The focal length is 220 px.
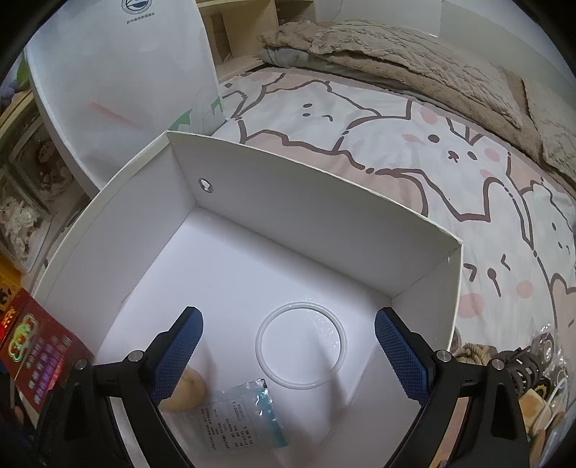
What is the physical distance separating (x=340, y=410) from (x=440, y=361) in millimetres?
135

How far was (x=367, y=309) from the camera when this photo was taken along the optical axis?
0.649ft

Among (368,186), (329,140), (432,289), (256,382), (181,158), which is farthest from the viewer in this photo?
(329,140)

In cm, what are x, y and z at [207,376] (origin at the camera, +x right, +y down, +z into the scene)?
(-7.6, 11.9, 17.1)

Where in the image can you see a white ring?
(301, 345)

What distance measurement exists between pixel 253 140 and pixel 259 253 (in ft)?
0.683

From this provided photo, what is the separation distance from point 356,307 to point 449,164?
297mm

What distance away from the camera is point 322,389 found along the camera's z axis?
16.4cm

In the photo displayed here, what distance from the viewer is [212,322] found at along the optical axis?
0.197 meters

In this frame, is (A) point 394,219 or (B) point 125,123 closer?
(A) point 394,219

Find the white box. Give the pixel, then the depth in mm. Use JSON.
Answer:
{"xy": [324, 220], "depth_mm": 165}

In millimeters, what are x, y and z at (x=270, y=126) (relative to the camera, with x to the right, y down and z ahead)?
(-35, -214, 349)

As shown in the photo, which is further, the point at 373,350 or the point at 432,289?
the point at 373,350

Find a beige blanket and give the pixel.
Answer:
(414,54)

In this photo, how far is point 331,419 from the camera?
14.8 cm

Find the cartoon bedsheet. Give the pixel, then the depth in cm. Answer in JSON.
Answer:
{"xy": [396, 126], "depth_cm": 34.0}

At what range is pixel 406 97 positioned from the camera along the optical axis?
42.6cm

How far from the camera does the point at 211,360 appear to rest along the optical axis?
17.9cm

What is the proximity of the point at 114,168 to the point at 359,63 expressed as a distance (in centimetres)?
61.0

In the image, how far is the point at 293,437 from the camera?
0.462 ft

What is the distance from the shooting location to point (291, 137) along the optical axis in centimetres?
32.9
